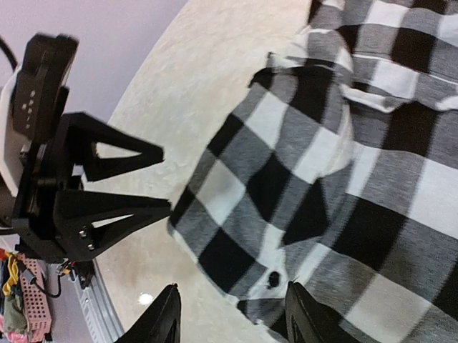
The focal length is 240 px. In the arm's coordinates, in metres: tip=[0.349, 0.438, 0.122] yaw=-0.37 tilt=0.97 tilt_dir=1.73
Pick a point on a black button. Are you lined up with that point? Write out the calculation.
Black button: pixel (274, 278)
Spot straight below the gripper: (298, 279)
Offset right in the picture ~ -0.022 m
Offset up in the picture ~ 0.000 m
Picture right, in the arm's axes = (cos(yaw), sin(yaw)) = (cos(-0.37), sin(-0.37)) = (0.932, -0.362)
Picture up, in the arm's axes = (-sin(yaw), cos(yaw)) = (0.362, 0.932)
Move = offset right * picture right + offset up * picture up = -0.022 * (0.932, -0.362) + 0.000 * (0.362, 0.932) = (-0.021, 0.008) m
Target = tip + move = (0.349, 0.438) + (-0.021, 0.008) = (0.328, 0.446) m
Distance to move = sqrt((-0.021)**2 + 0.008**2) = 0.022 m
Lined up (within 0.02 m)? 0.022 >= 0.02, so no
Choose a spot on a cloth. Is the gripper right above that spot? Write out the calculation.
Cloth: pixel (322, 187)
Spot straight below the gripper: (298, 279)
Offset right in the picture ~ 0.024 m
Offset up in the picture ~ 0.059 m
Picture right, in the arm's axes = (cos(yaw), sin(yaw)) = (cos(-0.37), sin(-0.37)) = (0.932, -0.362)
Picture up, in the arm's axes = (-sin(yaw), cos(yaw)) = (0.362, 0.932)
Move = offset right * picture right + offset up * picture up = 0.024 * (0.932, -0.362) + 0.059 * (0.362, 0.932) = (0.044, 0.046) m
Target = tip + move = (0.349, 0.438) + (0.044, 0.046) = (0.393, 0.484) m
Distance to move = sqrt(0.044**2 + 0.046**2) = 0.064 m
Lined up (within 0.02 m)? 0.064 >= 0.02, so no
